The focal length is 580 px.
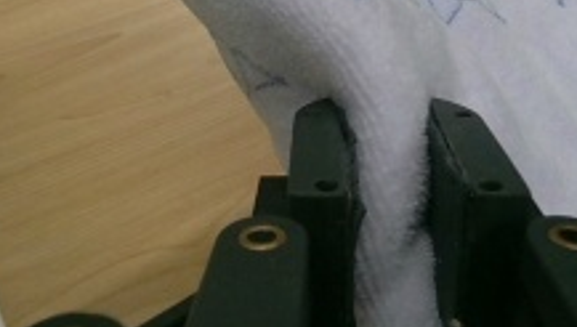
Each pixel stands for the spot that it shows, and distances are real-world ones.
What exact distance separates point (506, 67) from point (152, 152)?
0.209 m

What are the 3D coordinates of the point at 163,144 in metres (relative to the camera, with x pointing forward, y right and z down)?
(0.317, -0.067, -0.011)

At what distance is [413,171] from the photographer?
0.095 meters

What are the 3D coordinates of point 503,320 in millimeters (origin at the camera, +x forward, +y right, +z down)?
(84, 31, 23)

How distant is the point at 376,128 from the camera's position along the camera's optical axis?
3.72 inches

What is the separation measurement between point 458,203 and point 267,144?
0.243m

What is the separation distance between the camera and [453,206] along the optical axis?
3.26 inches

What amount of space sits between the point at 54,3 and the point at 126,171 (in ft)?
0.505

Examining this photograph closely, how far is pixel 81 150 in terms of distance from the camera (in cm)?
31.1

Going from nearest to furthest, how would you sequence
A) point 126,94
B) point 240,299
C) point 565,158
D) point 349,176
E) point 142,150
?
point 240,299 → point 349,176 → point 565,158 → point 142,150 → point 126,94

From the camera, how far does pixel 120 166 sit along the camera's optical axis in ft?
1.005

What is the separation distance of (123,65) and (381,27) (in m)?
0.282

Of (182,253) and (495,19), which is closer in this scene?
(495,19)

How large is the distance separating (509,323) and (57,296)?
22.5cm

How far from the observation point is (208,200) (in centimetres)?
29.6

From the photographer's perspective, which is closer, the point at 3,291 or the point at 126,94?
the point at 3,291

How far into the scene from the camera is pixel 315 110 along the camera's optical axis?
0.100 m

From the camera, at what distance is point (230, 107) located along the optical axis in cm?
33.5

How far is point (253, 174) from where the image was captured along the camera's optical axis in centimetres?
30.7

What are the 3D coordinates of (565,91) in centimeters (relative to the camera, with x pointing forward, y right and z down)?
(16.0, 7.9, -2.0)

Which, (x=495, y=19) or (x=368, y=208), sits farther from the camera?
(x=495, y=19)

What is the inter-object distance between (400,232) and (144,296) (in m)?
0.194

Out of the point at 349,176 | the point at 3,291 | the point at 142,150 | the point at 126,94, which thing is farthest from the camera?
the point at 126,94
